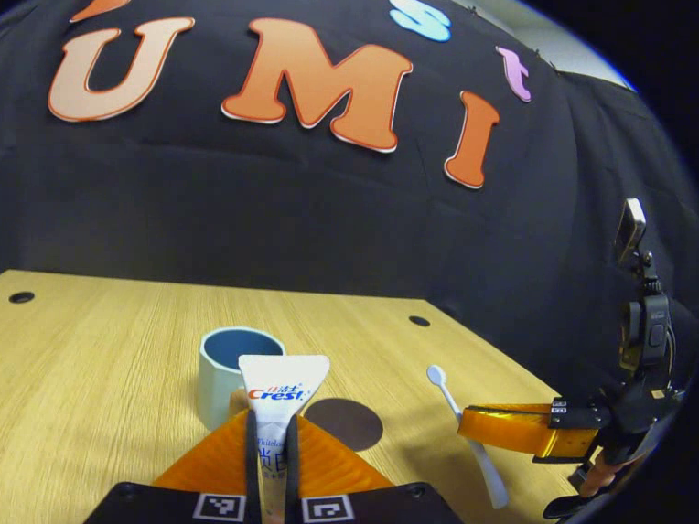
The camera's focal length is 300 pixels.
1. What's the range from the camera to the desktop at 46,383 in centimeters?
approximately 15.1 cm
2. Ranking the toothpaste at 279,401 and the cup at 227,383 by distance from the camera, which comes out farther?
the cup
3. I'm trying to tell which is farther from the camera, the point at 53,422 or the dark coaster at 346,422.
the dark coaster at 346,422
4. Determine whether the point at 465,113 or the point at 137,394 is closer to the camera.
the point at 137,394
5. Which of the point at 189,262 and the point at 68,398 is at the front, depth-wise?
the point at 68,398
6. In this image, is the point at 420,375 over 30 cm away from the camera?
yep
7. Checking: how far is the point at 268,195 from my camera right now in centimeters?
approximately 54.9 cm
